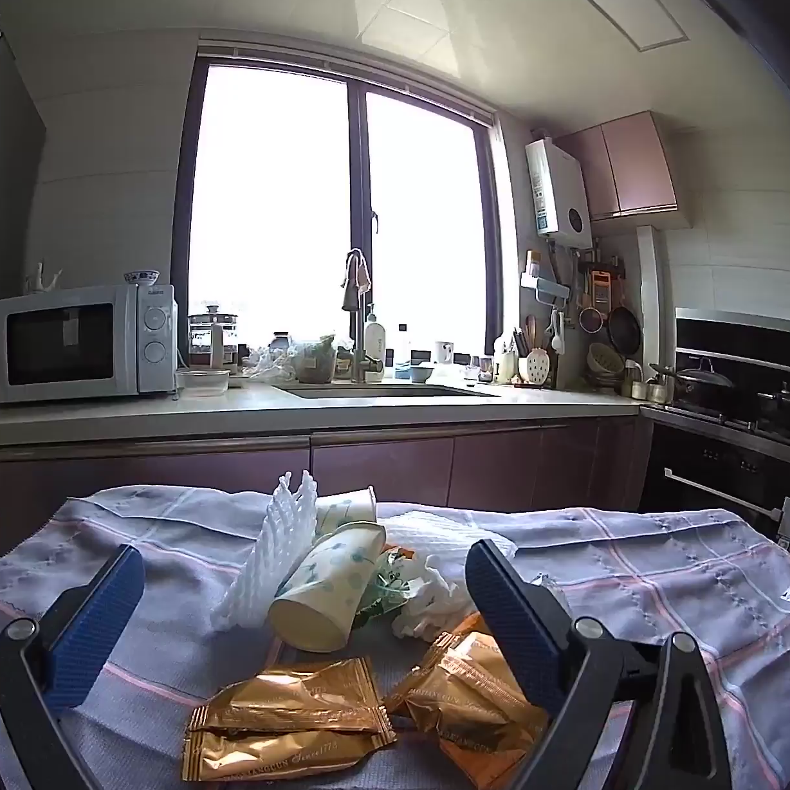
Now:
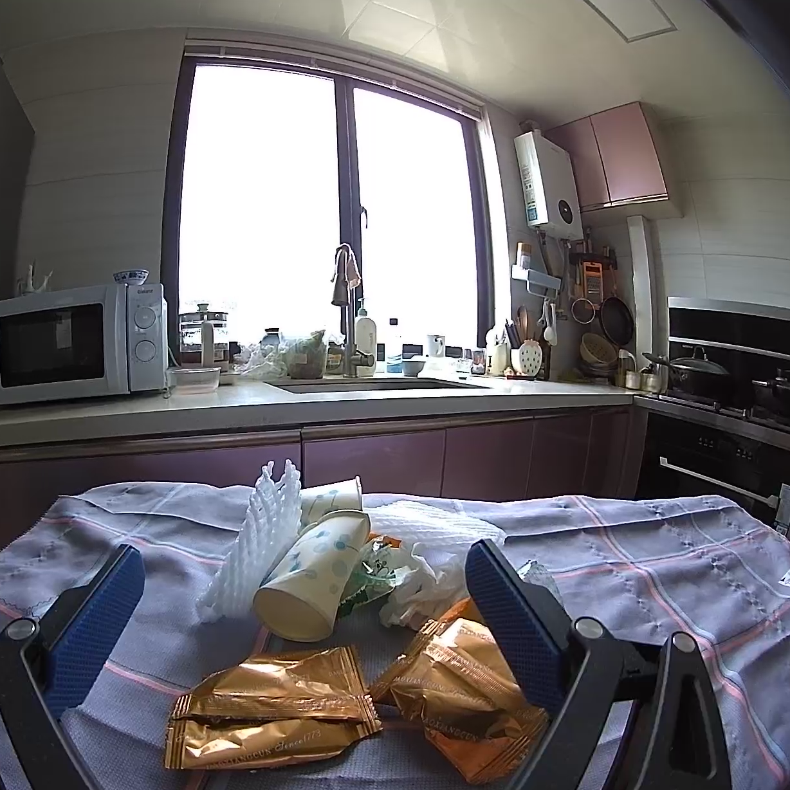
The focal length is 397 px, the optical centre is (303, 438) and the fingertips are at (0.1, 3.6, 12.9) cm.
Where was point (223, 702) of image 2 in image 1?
[240, 714]
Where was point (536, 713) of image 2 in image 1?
[541, 719]
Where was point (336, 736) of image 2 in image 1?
[352, 748]
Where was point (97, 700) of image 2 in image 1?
[109, 711]
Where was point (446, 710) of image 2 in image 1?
[461, 722]
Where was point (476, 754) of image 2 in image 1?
[488, 765]
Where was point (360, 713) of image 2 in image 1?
[375, 725]
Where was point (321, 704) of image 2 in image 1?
[337, 716]
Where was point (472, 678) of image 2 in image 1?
[486, 692]
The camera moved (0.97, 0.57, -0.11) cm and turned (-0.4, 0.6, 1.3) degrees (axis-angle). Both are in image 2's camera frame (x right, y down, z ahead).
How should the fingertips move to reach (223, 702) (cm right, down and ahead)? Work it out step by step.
Match in image 1: (240, 714)
Lens distortion: too large to triangulate
Estimated depth ≈ 15.9 cm
Right of the camera ≈ -3.9 cm
Down from the camera ≈ 12.9 cm
From the fingertips = (right, down, depth) − fingertips = (-3.9, 12.9, 15.9) − (0.1, 3.6, 12.9) = (-4.0, 9.3, 3.0) cm
If I closed now, would that point be between the fingertips? no
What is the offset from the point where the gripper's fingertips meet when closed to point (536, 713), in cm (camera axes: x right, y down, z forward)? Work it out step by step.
Match in image 1: (541, 719)
Lens distortion: too large to triangulate
Estimated depth ≈ 12.3 cm
Right of the camera ≈ 10.6 cm
Down from the camera ≈ 12.5 cm
From the fingertips = (right, down, depth) − fingertips = (10.6, 12.5, 12.3) − (0.1, 3.6, 12.9) = (10.5, 8.9, -0.6) cm
If I closed now, would that point be between the fingertips? no
